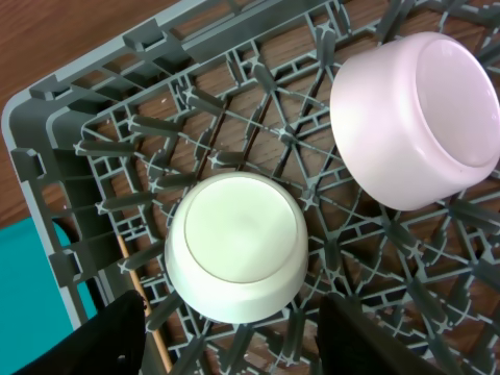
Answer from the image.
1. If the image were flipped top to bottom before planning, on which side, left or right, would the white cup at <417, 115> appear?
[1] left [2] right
[2] right
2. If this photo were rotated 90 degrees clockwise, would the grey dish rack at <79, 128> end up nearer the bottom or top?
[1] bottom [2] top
[2] top
